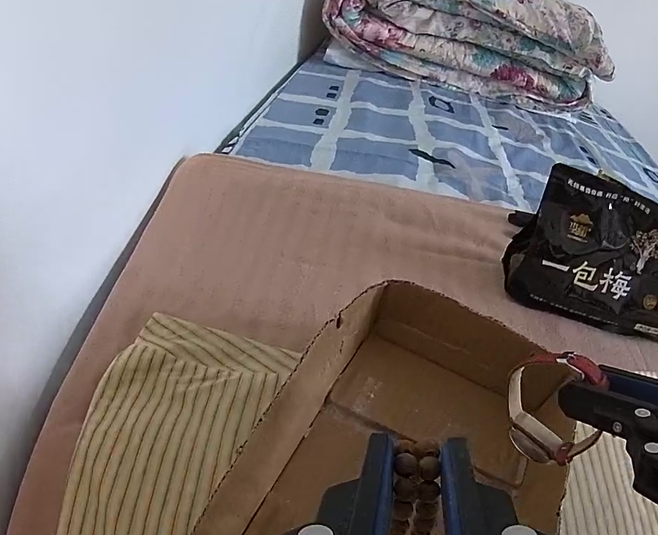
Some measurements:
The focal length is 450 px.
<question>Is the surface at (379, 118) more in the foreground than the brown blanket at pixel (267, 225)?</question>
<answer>No</answer>
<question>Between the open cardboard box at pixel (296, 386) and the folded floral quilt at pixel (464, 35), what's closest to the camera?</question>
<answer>open cardboard box</answer>
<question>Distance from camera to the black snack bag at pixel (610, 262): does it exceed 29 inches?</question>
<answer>No</answer>
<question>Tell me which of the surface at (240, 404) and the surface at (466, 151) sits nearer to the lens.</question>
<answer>surface at (240, 404)</answer>
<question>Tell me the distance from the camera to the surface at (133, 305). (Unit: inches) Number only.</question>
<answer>14.5</answer>
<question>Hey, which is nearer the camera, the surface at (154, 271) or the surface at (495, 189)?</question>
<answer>surface at (154, 271)</answer>
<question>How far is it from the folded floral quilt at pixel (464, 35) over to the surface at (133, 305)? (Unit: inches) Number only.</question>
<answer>37.9</answer>
